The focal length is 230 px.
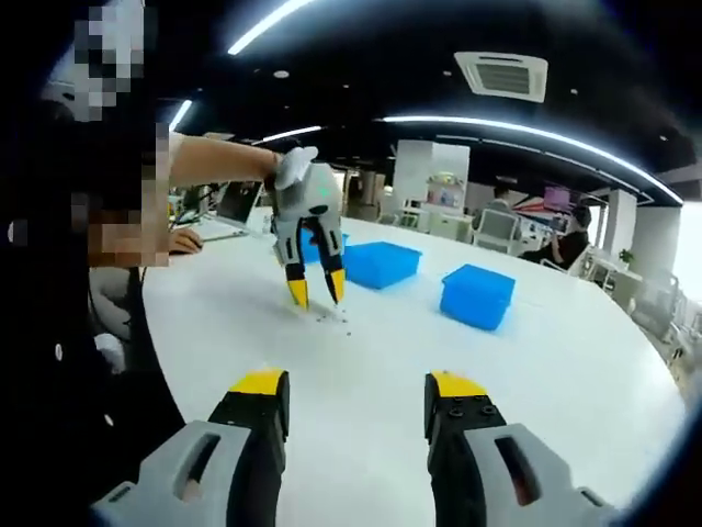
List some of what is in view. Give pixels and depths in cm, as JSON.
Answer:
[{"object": "bare forearm", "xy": [214, 158], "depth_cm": 24.3}, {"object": "resistors", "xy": [343, 321], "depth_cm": 31.9}, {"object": "laptop", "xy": [236, 206], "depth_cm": 81.6}]

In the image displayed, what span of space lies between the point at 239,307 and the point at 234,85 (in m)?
3.948

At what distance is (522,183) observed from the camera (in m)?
3.717

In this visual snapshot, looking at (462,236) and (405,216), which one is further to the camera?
(405,216)

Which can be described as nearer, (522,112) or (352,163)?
(522,112)

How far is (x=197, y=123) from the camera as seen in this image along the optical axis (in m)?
3.395

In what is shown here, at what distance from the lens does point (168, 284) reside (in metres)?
0.337

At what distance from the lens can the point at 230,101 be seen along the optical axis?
291.5 cm

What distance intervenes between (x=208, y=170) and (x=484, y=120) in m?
3.973

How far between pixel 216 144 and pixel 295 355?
292mm

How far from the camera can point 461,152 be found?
3.564m

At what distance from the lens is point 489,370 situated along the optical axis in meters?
0.226

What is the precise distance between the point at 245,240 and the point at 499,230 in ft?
8.464

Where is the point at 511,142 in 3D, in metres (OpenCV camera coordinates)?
(3.153, -2.500, 3.429)

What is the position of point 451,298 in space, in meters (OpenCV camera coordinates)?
(0.155, 0.054, 0.355)

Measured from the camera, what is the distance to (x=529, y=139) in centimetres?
305.7

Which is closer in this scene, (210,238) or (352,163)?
(210,238)

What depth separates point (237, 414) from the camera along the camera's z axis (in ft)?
0.198
